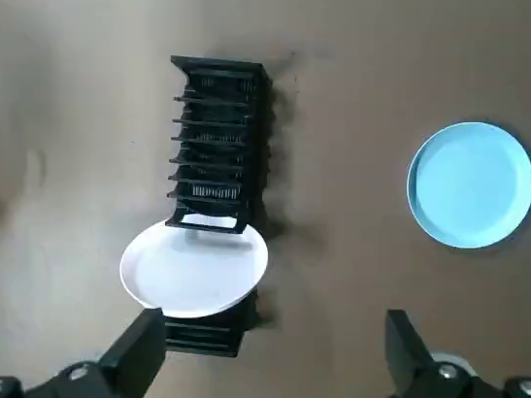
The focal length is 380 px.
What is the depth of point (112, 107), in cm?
56.4
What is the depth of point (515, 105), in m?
0.551
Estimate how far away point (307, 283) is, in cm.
58.0
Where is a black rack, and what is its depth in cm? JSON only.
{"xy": [218, 132], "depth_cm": 53.1}
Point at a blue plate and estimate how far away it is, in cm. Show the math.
Pixel: (470, 184)
Endpoints: (471, 121), (471, 248)
Apparent size = 248 - 121 = 127 px
Physical size ≈ 18.8 cm
Depth = focal length * physical size / apparent size = 380 * 18.8 / 127 = 56.3 cm
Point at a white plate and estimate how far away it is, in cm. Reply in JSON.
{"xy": [194, 269], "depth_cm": 49.7}
